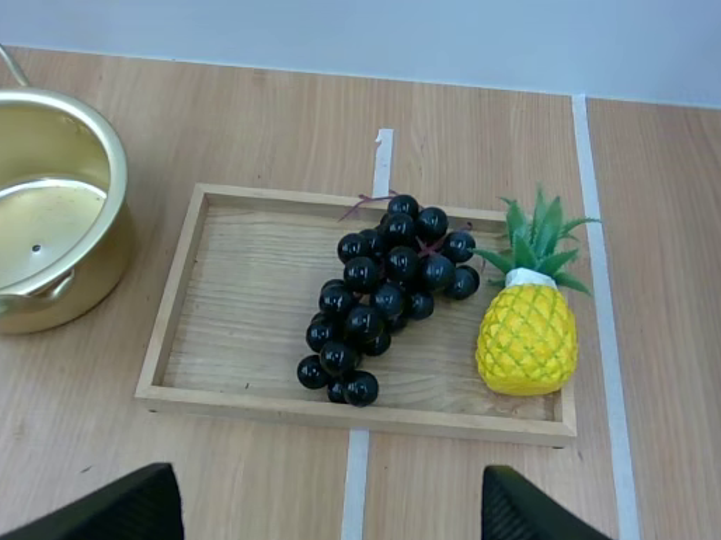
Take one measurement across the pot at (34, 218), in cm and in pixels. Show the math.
Real size ~ 15.2 cm
Edge pixels: (36, 89), (36, 330)
Size in the image = 330 - 89 = 241 px
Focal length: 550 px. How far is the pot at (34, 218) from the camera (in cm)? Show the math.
Depth = focal length * real size / size in the image = 550 * 15.2 / 241 = 34.7 cm
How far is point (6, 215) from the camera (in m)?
0.382
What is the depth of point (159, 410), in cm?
33.5
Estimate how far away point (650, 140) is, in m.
0.450
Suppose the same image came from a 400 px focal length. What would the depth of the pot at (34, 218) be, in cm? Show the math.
Depth = focal length * real size / size in the image = 400 * 15.2 / 241 = 25.2 cm
